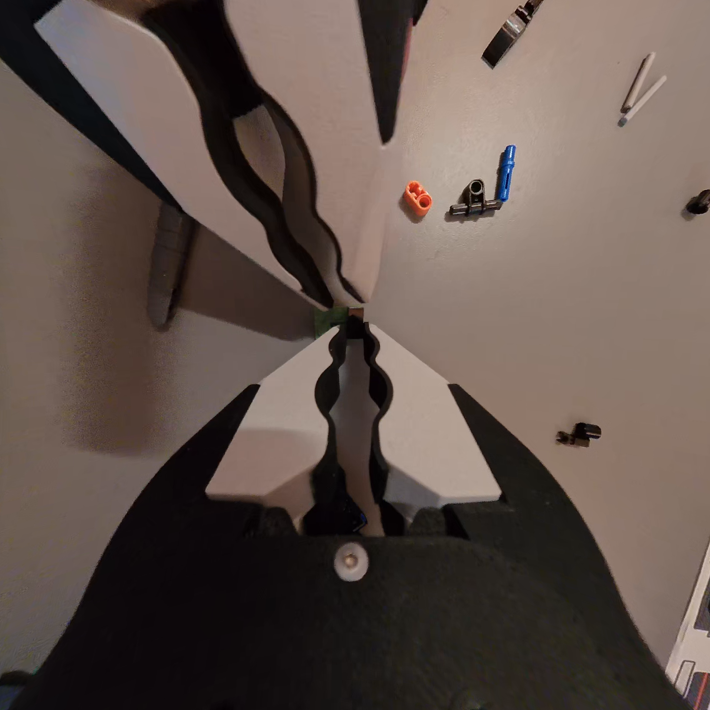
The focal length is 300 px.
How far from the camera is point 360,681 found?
38 millimetres

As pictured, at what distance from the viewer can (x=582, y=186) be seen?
0.479 feet

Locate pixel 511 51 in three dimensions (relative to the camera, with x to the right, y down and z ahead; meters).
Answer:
(0.074, -0.143, 0.140)

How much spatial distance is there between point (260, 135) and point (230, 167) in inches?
2.81

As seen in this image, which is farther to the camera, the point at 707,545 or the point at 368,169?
the point at 707,545

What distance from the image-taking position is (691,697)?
0.174 metres

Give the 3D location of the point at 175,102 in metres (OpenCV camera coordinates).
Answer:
(-0.042, -0.060, 0.071)

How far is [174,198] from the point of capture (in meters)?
0.090

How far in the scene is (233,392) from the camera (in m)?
0.160

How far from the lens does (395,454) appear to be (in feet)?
0.237

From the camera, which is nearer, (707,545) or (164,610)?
(164,610)

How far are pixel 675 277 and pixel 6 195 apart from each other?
338mm

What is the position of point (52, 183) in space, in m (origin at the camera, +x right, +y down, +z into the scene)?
(-0.151, -0.086, 0.149)

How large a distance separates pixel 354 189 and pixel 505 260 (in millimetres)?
103

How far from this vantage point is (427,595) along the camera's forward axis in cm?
4.6

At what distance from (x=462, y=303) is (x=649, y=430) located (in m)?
0.121

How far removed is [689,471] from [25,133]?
1.253ft

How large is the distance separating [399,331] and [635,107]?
0.492ft

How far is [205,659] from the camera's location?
4.0 centimetres

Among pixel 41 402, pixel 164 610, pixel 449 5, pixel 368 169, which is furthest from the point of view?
pixel 41 402

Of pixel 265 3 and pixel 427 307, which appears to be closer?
pixel 265 3

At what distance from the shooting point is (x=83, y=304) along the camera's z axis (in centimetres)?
15.6

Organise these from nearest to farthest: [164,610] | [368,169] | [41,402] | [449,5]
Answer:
[164,610], [368,169], [449,5], [41,402]
